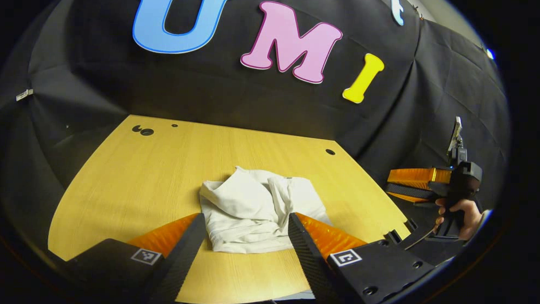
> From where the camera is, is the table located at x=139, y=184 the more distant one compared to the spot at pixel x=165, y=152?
no
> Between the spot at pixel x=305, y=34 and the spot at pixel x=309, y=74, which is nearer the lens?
spot at pixel x=305, y=34
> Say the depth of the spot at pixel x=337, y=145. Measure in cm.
96.8
